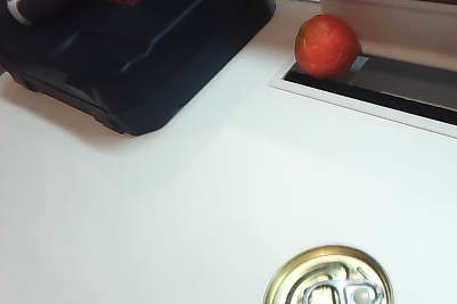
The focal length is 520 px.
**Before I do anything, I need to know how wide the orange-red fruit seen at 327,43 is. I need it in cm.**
7.3 cm

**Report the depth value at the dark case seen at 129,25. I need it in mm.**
652 mm

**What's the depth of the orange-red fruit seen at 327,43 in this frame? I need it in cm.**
56.7 cm

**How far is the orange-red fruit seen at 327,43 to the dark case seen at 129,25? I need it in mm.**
261 mm

